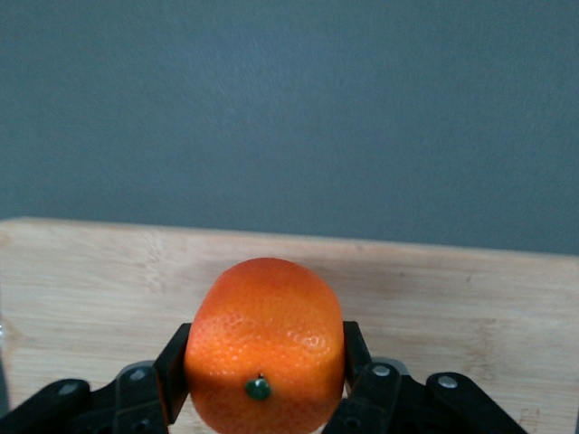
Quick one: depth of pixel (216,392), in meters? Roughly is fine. Approx. 0.12 m
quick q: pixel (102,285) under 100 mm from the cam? Nope
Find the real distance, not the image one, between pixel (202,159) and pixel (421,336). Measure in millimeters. Approx. 156 mm
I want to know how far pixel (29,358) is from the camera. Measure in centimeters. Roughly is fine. Approx. 20 cm
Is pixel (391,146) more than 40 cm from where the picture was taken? Nope
